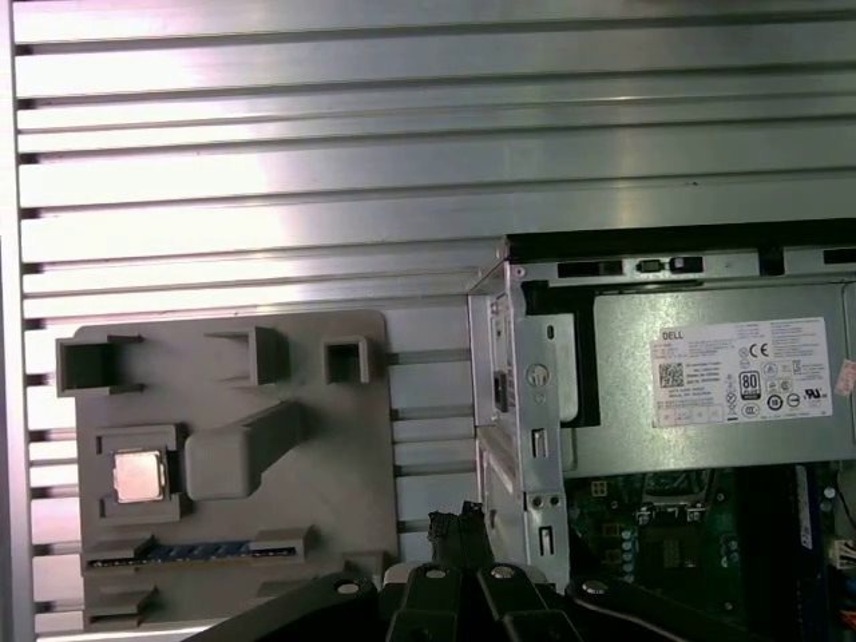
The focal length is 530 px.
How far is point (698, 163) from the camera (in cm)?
38.9
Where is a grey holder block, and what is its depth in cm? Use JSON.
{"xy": [228, 458], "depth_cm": 23.0}
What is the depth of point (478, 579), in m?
0.113
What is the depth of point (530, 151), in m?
0.387
